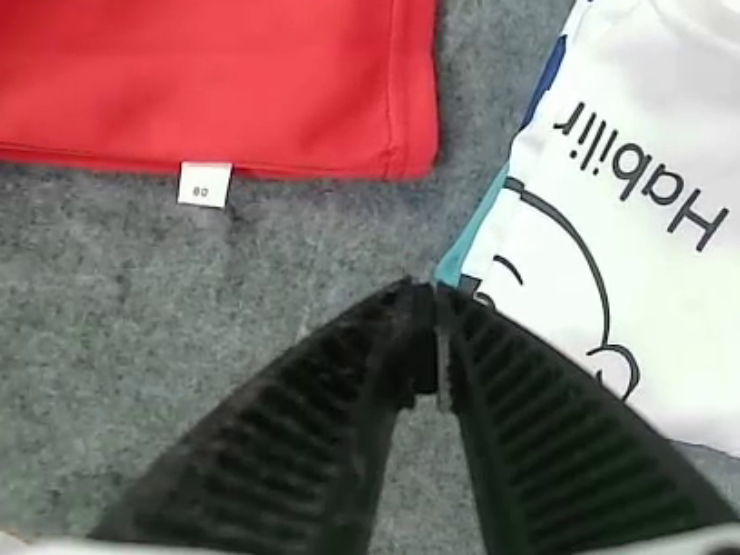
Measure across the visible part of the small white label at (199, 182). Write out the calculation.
Actual span: about 1.5 cm
Edge pixels: (181, 180), (227, 186)
Span in pixels = sqrt((227 - 181)^2 + (186 - 180)^2) = 46 px
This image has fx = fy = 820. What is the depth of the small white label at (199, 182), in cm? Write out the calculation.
Distance = focal length * actual span / span in pixels = 820 * 1.5 / 46 = 26.7 cm
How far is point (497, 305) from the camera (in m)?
0.277
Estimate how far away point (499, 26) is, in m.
0.312
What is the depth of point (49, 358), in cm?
27.3
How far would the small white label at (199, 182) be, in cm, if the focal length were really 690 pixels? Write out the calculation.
Distance = focal length * actual span / span in pixels = 690 * 1.5 / 46 = 22.5 cm
